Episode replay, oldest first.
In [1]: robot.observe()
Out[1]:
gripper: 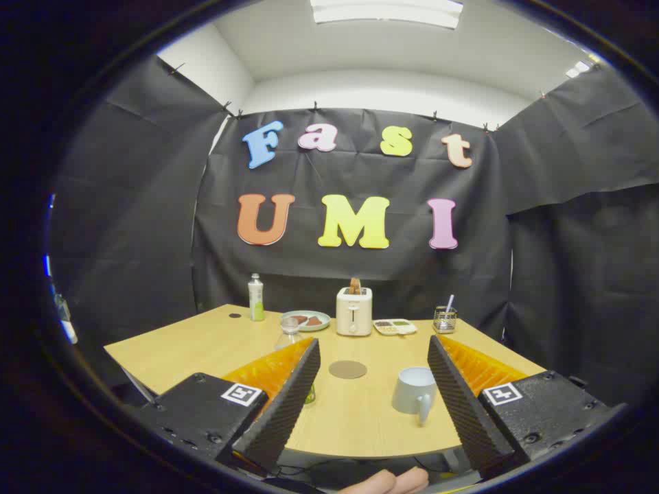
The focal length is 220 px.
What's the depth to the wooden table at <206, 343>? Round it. 54 cm
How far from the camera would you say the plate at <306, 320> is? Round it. 89 cm
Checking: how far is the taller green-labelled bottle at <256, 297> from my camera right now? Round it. 86 cm
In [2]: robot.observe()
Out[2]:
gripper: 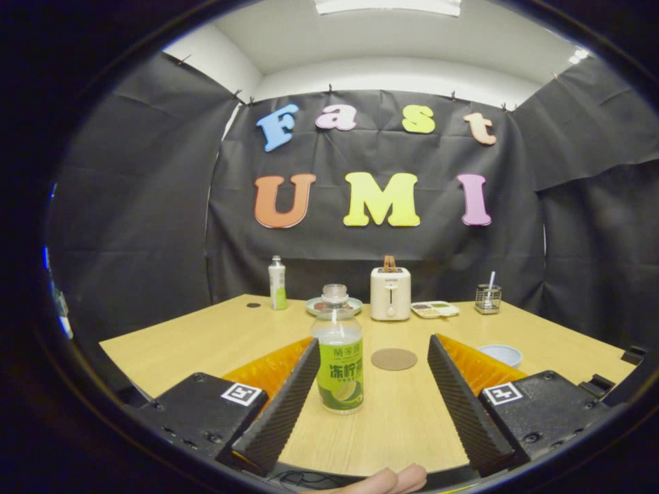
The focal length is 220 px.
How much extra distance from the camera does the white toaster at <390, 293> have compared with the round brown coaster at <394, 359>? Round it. 26 cm
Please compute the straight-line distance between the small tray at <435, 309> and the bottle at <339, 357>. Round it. 61 cm
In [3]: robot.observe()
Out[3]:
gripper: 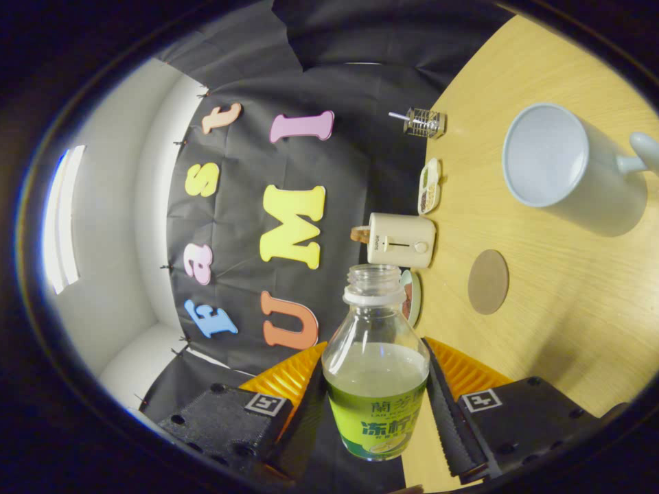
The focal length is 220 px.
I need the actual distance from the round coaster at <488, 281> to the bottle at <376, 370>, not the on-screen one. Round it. 26 cm
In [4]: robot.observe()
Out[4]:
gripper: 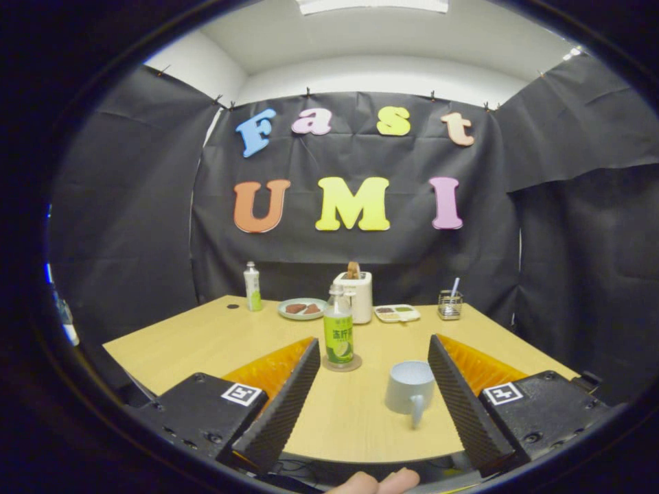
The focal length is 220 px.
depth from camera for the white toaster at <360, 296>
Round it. 71 cm
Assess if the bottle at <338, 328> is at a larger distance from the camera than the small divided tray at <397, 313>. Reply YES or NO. NO
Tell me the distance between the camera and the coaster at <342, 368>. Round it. 42 cm
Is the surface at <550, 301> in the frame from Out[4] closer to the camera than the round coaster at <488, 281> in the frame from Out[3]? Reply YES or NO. NO
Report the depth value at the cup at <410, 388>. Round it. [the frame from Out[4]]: 24 cm
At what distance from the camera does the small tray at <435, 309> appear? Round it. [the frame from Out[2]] 68 cm
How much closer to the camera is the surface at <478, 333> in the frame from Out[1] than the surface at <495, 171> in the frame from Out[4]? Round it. 27 cm
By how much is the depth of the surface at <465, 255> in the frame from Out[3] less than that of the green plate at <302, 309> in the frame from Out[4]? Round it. 53 cm
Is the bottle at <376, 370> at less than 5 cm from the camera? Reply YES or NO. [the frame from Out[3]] NO
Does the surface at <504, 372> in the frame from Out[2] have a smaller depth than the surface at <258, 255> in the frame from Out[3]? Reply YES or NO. YES
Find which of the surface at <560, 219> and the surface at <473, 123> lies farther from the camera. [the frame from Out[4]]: the surface at <473, 123>
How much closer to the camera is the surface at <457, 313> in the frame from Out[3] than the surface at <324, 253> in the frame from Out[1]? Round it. 76 cm
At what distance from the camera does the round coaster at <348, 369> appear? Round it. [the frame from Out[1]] 48 cm
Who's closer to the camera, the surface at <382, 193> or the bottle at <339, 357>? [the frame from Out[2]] the bottle at <339, 357>
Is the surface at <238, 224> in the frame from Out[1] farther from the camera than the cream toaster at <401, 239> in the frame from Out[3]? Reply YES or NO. YES
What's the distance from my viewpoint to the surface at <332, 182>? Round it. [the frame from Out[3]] 83 cm
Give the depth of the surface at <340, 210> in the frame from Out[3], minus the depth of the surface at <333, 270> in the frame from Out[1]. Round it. -23 cm
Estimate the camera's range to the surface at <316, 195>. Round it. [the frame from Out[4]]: 107 cm
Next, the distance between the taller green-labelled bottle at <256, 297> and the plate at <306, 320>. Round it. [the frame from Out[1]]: 24 cm
